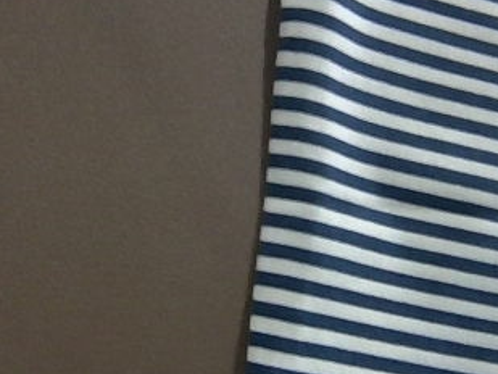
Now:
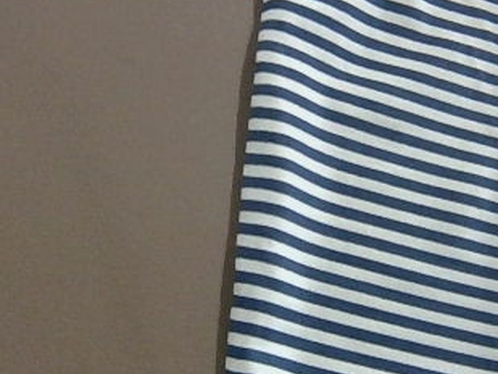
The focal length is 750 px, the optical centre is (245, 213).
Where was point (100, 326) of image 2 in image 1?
[123, 77]
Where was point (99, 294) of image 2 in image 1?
[120, 40]
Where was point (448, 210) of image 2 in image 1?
out of view
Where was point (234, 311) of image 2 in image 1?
[280, 60]
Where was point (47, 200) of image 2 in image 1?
out of view
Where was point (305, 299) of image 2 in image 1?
[363, 46]
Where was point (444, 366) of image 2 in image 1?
out of view
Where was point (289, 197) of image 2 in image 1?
out of view
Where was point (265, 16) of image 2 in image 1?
out of view
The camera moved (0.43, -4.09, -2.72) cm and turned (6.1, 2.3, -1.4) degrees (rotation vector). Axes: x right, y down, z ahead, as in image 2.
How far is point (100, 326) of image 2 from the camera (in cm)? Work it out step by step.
In image 1: (123, 77)
Lens distortion: small
With the camera's turn undone = (123, 77) rotated by (-6.1, -2.3, 1.4) degrees = (96, 154)
Disparity in y = 154 - 326 = -172 px
Pixels from centre = 154 - 213 = -59 px
Depth = (focal length * move down - pixels from centre * move ahead) / disparity = (750 * (-4.09) - (-59) * (-2.72)) / (-172) = (-3067.5 - 160.48) / (-172) = -3227.98 / (-172) = 18.8 cm
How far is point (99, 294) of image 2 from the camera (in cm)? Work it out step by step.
In image 1: (120, 40)
Lens distortion: small
With the camera's turn undone = (120, 40) rotated by (-6.1, -2.3, 1.4) degrees = (95, 118)
Disparity in y = 118 - 294 = -176 px
Pixels from centre = 118 - 213 = -95 px
Depth = (focal length * move down - pixels from centre * move ahead) / disparity = (750 * (-4.09) - (-95) * (-2.72)) / (-176) = (-3067.5 - 258.4) / (-176) = -3325.9 / (-176) = 18.9 cm
